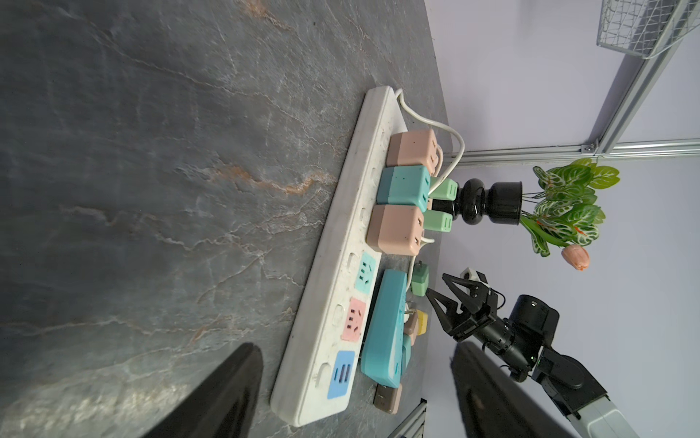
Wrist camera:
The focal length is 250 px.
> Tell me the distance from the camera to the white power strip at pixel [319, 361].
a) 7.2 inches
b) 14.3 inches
a)
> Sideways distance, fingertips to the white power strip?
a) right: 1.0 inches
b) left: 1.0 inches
b)
